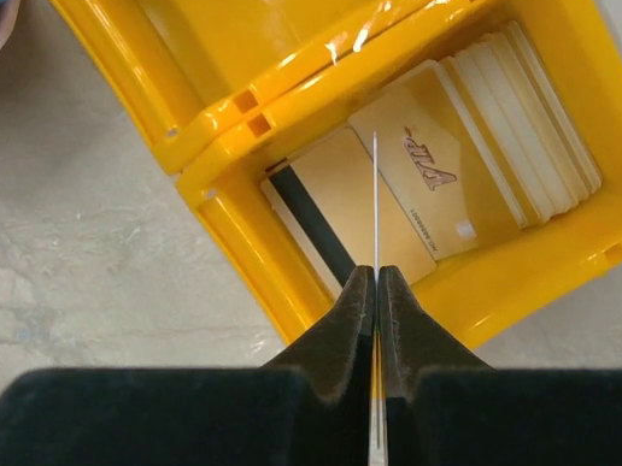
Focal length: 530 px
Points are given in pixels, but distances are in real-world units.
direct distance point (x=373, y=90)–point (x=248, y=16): 0.08 meters.
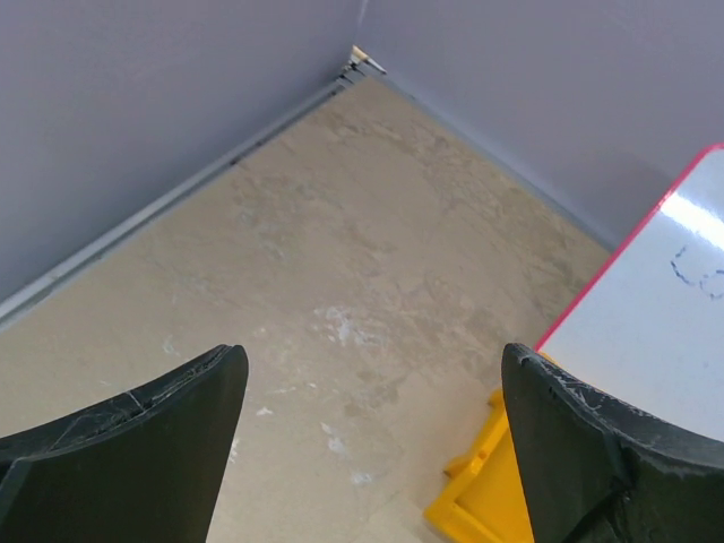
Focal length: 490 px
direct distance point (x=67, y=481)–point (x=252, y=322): 0.43 meters.
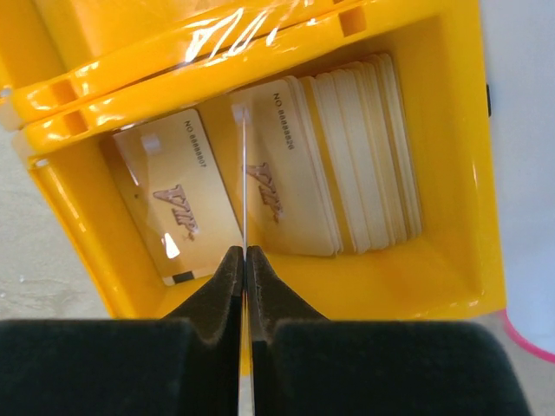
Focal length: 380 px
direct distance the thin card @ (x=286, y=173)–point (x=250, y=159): 0.02 meters.
